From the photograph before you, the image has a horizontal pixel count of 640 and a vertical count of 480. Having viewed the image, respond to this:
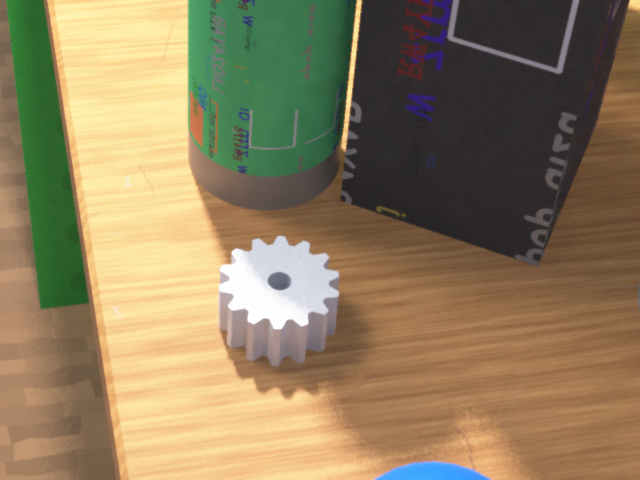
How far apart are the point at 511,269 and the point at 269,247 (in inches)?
2.98

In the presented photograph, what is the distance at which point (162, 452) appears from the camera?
0.41m

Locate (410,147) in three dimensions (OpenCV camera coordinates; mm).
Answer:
(26, -27, 451)

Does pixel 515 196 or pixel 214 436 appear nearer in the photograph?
pixel 214 436

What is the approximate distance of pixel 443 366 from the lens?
1.439 ft

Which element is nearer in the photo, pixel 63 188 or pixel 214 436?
pixel 214 436

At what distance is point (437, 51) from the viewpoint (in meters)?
0.42

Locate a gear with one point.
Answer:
[278, 300]

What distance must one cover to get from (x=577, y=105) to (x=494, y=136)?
0.094ft

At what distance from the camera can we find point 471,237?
0.47 metres

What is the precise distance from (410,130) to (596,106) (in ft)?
0.23

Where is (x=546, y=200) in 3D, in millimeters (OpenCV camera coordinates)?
(65, -11, 445)

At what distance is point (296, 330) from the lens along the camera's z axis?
427 millimetres

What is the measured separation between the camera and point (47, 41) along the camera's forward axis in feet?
3.44

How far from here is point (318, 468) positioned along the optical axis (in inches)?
16.25

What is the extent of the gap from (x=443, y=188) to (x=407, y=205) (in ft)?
0.05

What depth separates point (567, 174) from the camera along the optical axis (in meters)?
0.46

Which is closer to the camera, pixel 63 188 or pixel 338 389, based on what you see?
pixel 338 389
